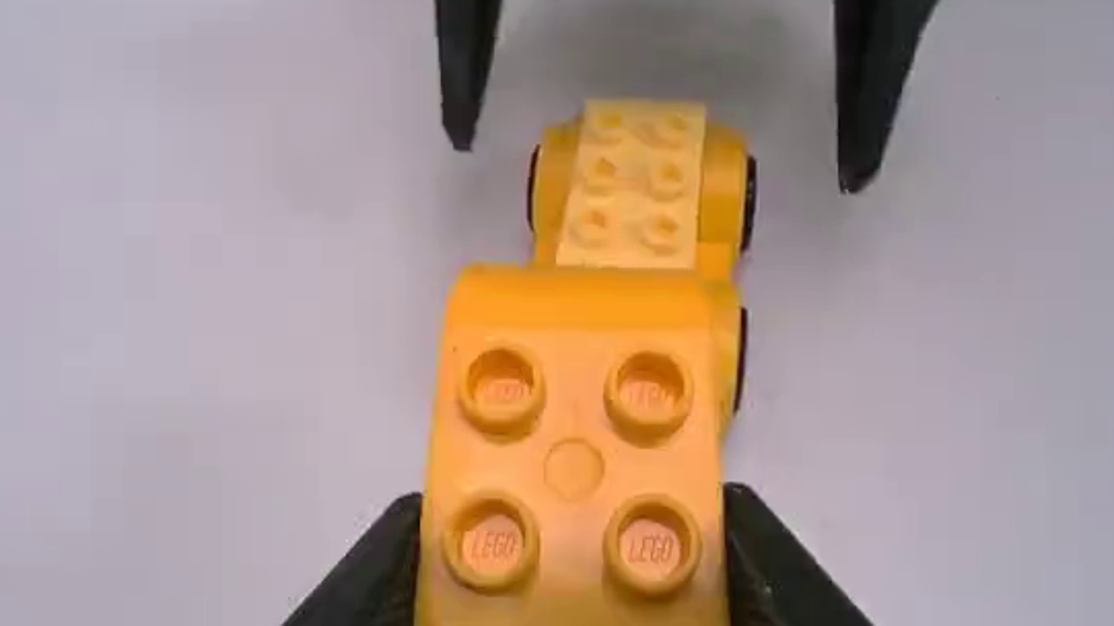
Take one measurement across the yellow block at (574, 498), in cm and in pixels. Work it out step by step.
Actual size ≈ 3.1 cm
Edge pixels: (426, 496), (718, 501)
Size in the image = √((718 − 426)² + (501 − 496)²) = 292 px
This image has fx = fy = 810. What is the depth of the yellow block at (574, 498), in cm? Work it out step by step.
Distance = focal length × actual size ÷ size in the image = 810 × 3.1 ÷ 292 = 8.6 cm
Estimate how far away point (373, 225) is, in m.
0.247
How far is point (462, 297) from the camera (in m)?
0.098
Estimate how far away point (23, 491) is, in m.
0.207
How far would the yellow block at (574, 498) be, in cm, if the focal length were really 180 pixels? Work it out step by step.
Distance = focal length × actual size ÷ size in the image = 180 × 3.1 ÷ 292 = 1.9 cm
